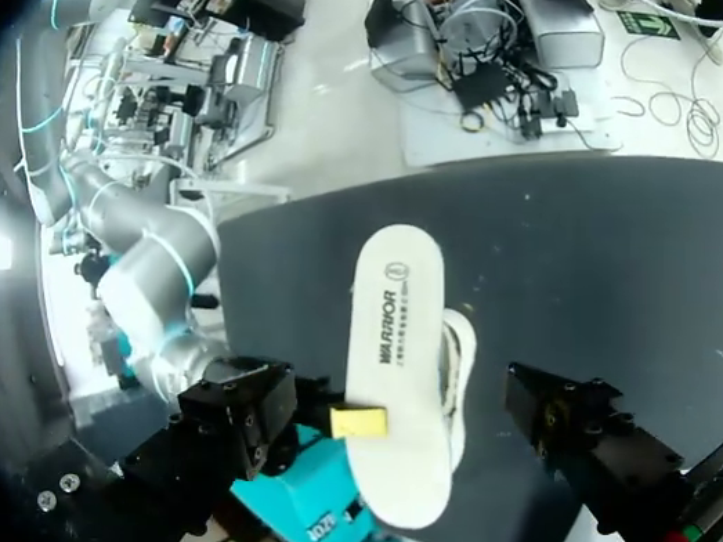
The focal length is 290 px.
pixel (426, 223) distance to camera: 32.9 cm
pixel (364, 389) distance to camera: 20.4 cm
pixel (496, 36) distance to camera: 67.7 cm
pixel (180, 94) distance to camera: 226.6 cm
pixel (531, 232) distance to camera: 25.8 cm
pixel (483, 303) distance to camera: 29.7 cm
